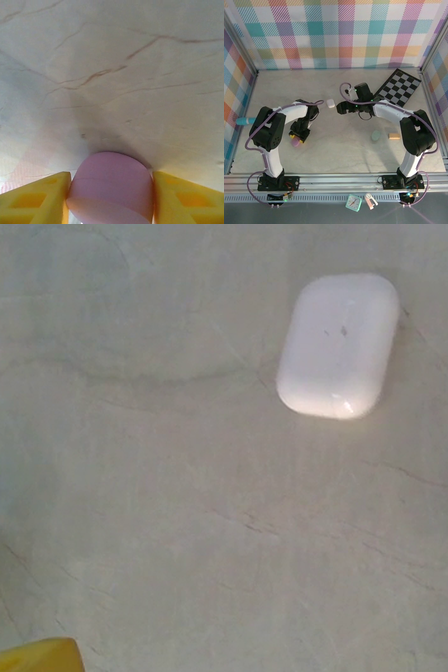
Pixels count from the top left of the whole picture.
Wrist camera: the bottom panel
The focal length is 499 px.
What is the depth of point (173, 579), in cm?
22.4
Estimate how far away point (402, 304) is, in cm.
20.7
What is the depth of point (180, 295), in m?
0.262
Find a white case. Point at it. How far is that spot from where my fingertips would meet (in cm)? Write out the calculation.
Where the fingertips would meet: pixel (299, 664), depth ≈ 9.3 cm
White case: pixel (338, 344), depth ≈ 19.1 cm
Ahead = object depth - fingertip depth = 19.1 - 9.3 = 9.8 cm
Right of the fingertips ≈ 1.7 cm
Down from the fingertips ≈ -8.6 cm
Distance = √(ahead² + right² + down²) = √(9.8² + 1.7² + (-8.6)²) = 13.1 cm
